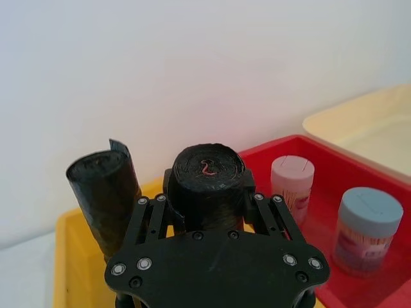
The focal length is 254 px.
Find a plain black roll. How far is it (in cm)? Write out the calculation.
Position in the image: (106, 193)
Edge pixels: (82, 212), (138, 186)
Size in pixels = √((138 − 82)² + (212 − 186)²) = 62 px
Physical size ≈ 4.2 cm
Distance = focal length × physical size / size in pixels = 254 × 4.2 / 62 = 17.2 cm
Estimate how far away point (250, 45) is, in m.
0.374
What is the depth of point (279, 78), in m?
0.425
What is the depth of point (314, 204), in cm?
35.7
